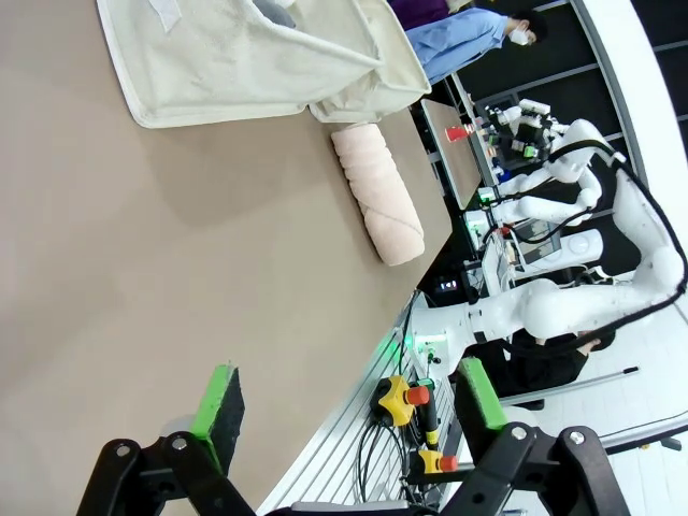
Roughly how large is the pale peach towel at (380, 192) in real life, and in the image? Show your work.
True size ≈ 20.9 cm
Edge pixels: (354, 126), (407, 260)
Apparent size = √((407 − 354)² + (260 − 126)²) = 144 px
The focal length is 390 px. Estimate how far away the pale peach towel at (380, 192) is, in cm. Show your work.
Distance from the camera = focal length × true size ÷ apparent size = 390 × 20.9 ÷ 144 = 56.6 cm
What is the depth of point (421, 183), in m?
0.914
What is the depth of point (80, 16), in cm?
22.3
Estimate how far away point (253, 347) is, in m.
0.326
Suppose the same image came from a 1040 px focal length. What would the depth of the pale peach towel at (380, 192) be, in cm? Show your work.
Distance from the camera = focal length × true size ÷ apparent size = 1040 × 20.9 ÷ 144 = 150.9 cm
